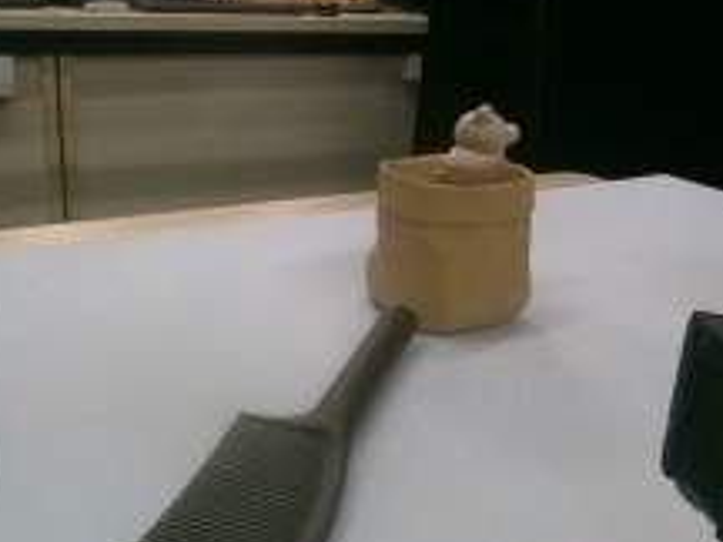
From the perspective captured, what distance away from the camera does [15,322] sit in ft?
1.10

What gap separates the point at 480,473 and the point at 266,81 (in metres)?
1.52

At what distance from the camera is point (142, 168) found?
5.211 feet

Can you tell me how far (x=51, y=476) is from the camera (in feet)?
0.78

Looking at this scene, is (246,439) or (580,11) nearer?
(246,439)

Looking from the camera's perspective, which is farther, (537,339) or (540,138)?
(540,138)

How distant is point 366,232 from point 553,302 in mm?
138

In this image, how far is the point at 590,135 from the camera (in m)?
1.46

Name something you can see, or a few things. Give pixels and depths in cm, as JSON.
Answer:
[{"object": "pot", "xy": [453, 242], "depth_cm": 35.3}, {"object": "comb", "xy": [256, 513], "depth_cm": 22.2}]

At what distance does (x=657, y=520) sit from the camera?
261 millimetres

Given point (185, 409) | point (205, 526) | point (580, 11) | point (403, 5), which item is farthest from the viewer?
point (403, 5)

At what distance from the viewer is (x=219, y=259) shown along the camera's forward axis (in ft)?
1.44

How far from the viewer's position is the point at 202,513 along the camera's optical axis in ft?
0.72

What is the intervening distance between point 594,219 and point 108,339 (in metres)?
0.40

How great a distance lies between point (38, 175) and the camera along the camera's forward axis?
142.4cm

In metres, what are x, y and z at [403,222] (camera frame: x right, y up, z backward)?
(0.019, 0.023, -0.357)

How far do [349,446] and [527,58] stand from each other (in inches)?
53.21

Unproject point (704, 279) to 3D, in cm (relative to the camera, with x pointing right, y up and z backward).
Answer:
(21.2, -0.6, -49.1)
